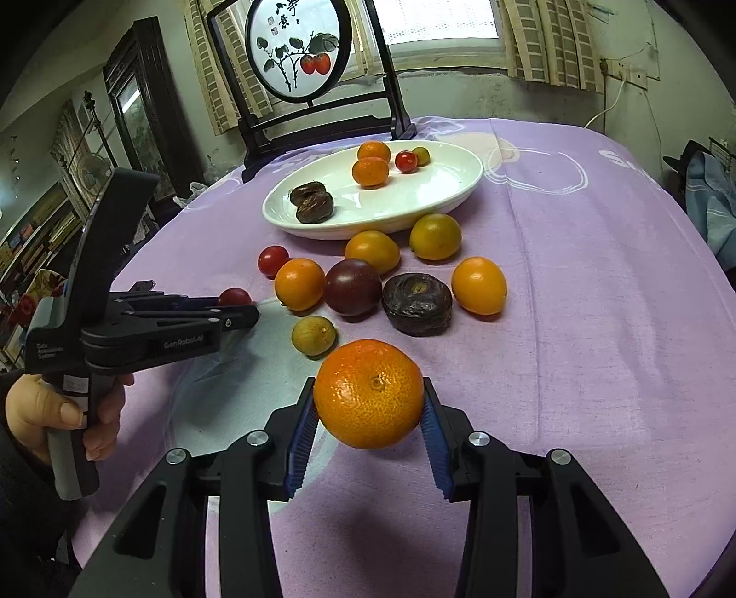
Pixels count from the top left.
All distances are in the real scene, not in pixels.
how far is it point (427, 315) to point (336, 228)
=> 0.108 meters
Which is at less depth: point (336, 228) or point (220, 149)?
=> point (336, 228)
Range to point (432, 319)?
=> 0.162 meters
